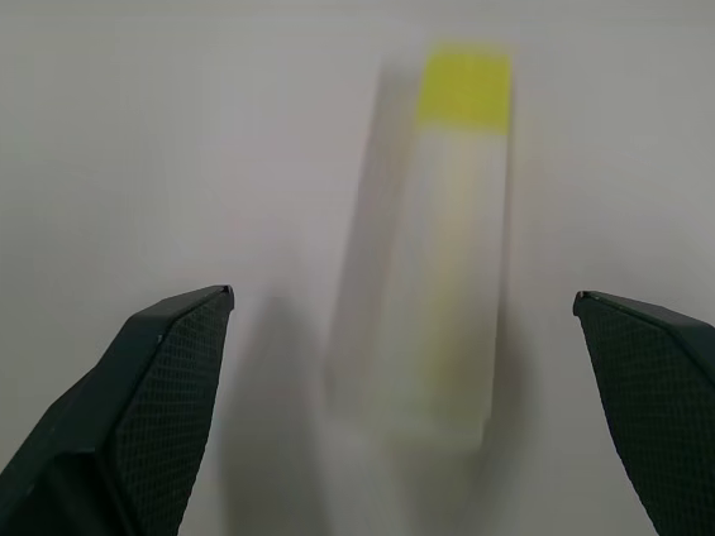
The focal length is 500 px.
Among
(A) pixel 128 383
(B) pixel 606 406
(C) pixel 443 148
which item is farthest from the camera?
(C) pixel 443 148

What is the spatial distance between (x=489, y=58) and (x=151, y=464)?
12.7 centimetres

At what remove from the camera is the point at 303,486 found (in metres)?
0.102

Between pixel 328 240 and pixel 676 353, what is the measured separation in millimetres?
79

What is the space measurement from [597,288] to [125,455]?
104mm

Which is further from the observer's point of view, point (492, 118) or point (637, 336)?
point (492, 118)

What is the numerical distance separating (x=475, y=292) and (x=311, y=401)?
0.139 feet

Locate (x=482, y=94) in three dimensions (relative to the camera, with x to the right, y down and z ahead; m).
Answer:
(0.032, -0.045, 0.130)

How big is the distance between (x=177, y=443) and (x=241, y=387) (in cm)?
3.7

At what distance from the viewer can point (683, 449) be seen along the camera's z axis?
6.8 cm

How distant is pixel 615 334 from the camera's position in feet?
0.285

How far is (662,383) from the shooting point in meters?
0.073

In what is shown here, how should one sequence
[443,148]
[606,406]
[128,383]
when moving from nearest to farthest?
[128,383], [606,406], [443,148]

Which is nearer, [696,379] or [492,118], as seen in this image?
[696,379]

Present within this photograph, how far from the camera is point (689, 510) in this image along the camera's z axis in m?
0.066

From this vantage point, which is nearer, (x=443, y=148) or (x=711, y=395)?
(x=711, y=395)

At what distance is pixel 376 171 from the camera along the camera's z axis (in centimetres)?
13.7

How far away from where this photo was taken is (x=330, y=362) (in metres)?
0.112

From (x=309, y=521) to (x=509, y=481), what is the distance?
0.134ft

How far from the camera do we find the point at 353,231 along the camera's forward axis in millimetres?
127

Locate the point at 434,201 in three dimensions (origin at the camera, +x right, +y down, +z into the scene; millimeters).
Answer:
(18, -15, 116)

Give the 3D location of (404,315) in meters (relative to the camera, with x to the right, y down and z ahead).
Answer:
(0.010, 0.010, 0.109)

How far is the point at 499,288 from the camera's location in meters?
0.115
